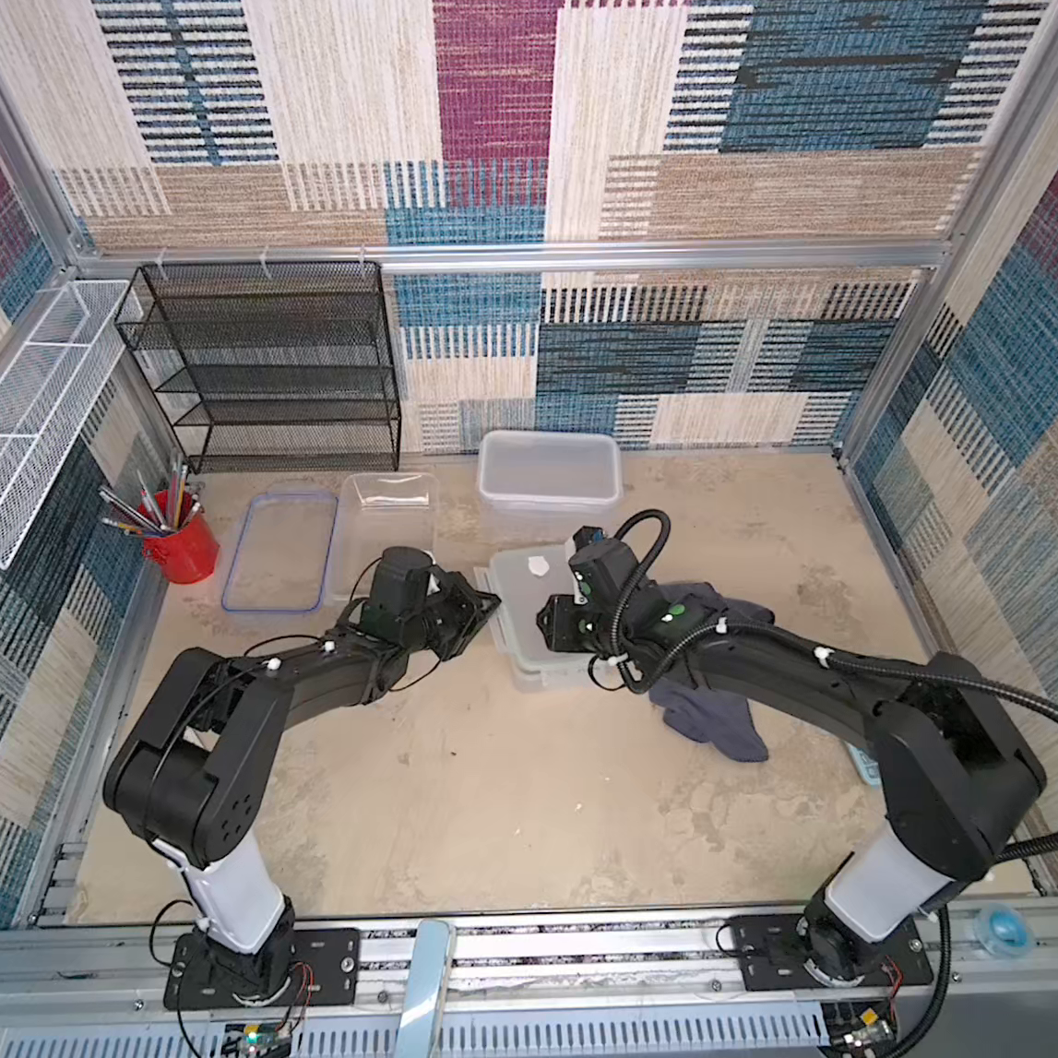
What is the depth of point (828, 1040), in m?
0.71
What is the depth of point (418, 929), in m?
0.72
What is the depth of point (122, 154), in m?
0.85
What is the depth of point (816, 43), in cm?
77.8
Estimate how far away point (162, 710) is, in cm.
50.3
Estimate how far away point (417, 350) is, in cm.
110.4
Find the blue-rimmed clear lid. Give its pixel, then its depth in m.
(279, 564), 1.115 m
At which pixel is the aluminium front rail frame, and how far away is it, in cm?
(580, 983), 74.2 cm
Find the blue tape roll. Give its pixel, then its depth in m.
(1004, 933), 0.763 m
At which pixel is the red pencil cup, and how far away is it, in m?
(187, 555), 1.030 m
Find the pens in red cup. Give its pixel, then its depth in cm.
(181, 499), 103.0 cm
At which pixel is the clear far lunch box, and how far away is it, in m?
(535, 483), 1.051 m
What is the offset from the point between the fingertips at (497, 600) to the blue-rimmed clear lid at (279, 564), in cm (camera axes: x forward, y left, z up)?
17.9, 34.6, 3.8
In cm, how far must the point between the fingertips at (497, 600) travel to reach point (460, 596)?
10.8
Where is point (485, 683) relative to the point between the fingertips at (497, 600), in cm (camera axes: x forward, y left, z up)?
3.2, 1.6, -11.8
